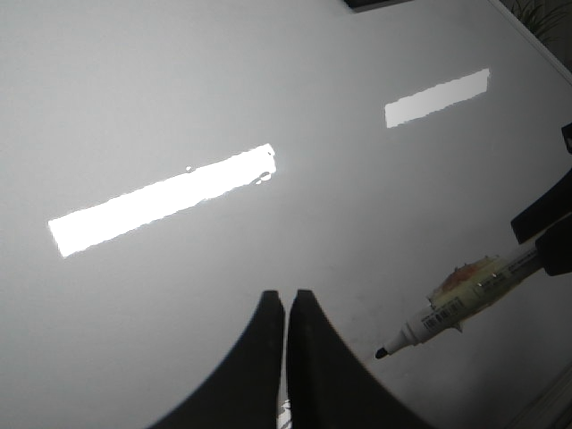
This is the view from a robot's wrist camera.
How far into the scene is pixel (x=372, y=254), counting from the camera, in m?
0.346
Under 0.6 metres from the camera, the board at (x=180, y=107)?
yes
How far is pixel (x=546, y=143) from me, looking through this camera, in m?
0.508
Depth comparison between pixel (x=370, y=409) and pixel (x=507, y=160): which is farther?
pixel (x=507, y=160)
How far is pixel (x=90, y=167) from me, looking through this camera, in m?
0.304
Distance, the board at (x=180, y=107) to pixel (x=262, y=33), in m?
0.136
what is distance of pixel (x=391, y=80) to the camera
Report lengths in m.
0.471
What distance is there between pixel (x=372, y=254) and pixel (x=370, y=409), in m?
0.286
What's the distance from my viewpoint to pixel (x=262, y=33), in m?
0.438
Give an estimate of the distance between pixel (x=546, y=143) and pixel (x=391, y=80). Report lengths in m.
0.198
